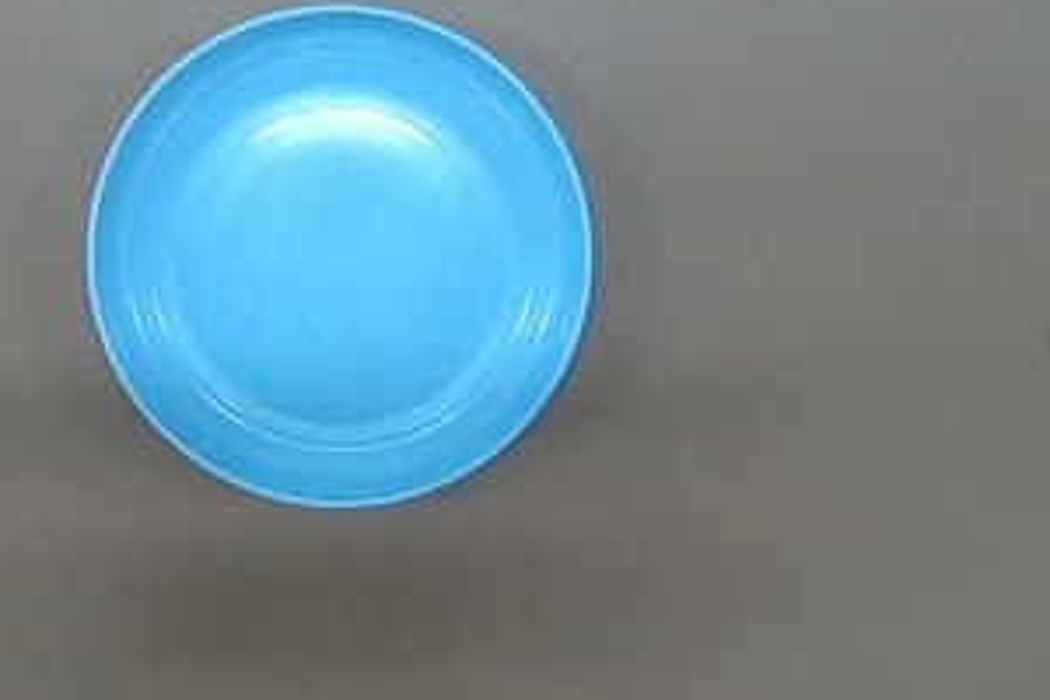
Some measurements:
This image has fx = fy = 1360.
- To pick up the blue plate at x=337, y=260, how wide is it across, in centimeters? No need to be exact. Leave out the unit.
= 20
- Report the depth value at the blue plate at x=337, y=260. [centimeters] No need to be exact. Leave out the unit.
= 55
